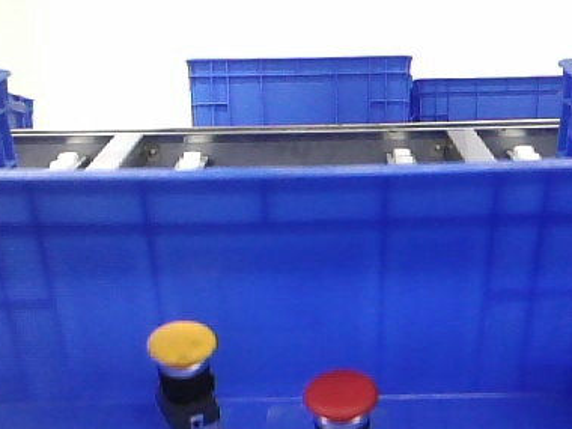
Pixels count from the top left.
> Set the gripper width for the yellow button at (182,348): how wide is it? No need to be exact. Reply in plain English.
It's about 39 millimeters across.
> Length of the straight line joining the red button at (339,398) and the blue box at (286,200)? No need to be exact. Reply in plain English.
Close to 123 millimeters.
